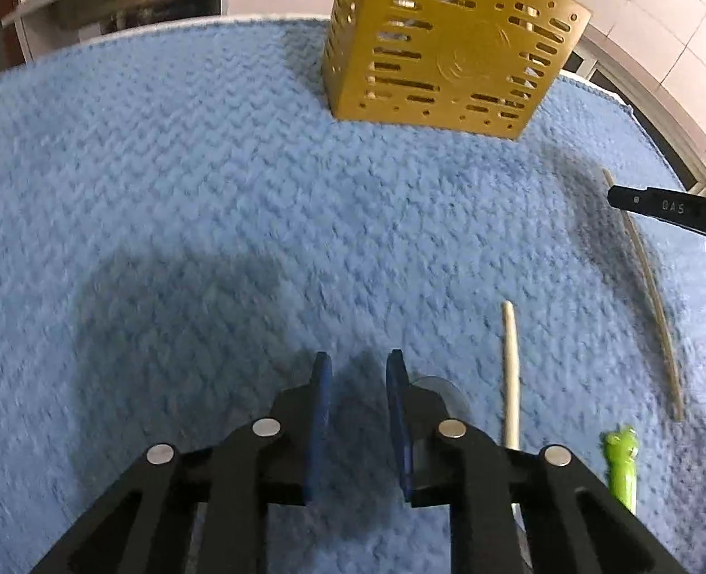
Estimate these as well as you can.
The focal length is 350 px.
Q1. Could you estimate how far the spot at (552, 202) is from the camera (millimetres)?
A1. 214mm

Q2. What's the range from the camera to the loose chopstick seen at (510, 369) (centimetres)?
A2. 14.7cm

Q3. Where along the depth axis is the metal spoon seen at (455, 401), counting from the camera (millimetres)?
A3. 138mm

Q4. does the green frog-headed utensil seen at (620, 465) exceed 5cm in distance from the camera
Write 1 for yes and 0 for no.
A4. 1

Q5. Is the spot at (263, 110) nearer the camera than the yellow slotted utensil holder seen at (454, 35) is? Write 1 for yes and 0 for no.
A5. 0

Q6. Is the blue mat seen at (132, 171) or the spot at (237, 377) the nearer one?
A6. The spot at (237, 377)

